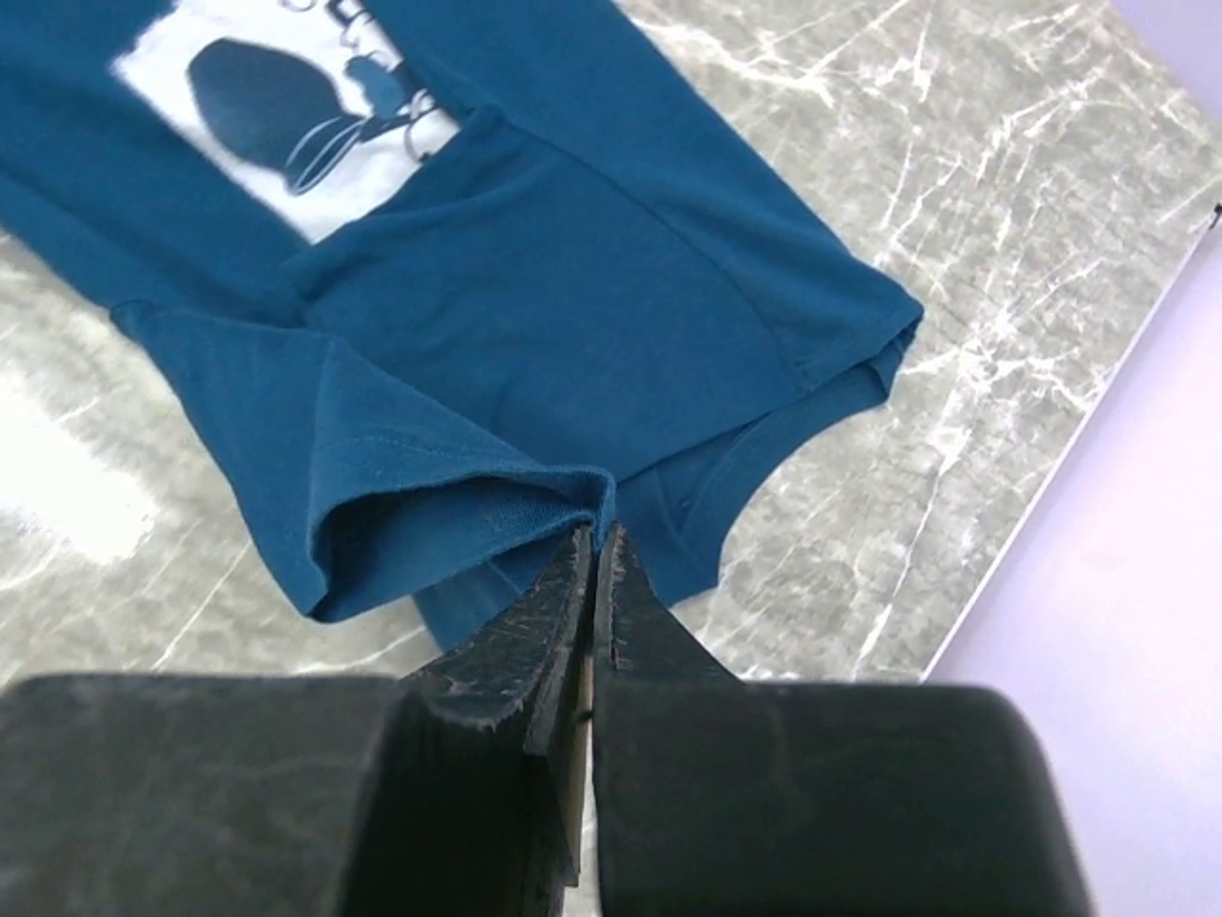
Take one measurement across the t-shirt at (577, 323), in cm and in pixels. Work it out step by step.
Real span ≈ 37.3 cm
Edges: (117, 323), (915, 323)
Apparent span = 915 − 117 = 798 px
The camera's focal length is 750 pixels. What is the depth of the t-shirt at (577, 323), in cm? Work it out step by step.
Depth = focal length × real span ÷ apparent span = 750 × 37.3 ÷ 798 = 35.1 cm
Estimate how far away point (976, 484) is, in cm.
42.4
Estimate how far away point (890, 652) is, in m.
0.404
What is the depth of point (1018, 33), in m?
0.446
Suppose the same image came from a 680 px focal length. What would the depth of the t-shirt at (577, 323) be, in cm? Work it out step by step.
Depth = focal length × real span ÷ apparent span = 680 × 37.3 ÷ 798 = 31.8 cm
